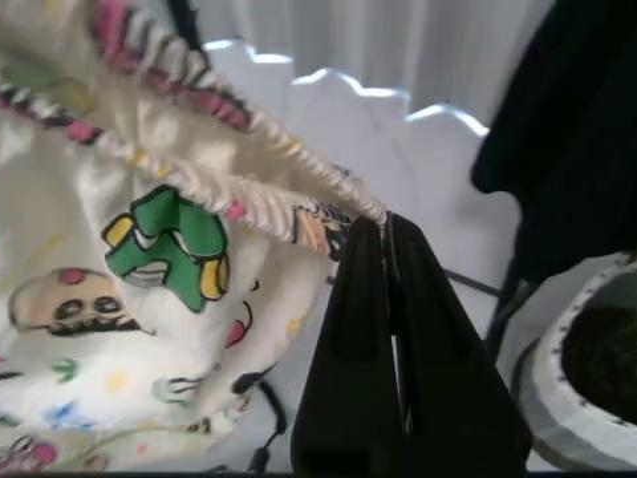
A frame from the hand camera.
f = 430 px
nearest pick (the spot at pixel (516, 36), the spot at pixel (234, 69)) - the spot at pixel (516, 36)
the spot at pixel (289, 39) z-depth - 55 inches
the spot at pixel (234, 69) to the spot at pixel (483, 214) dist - 38 inches
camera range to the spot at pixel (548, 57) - 22 inches
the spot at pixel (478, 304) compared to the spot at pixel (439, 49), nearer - the spot at pixel (478, 304)
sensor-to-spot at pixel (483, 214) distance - 47 inches
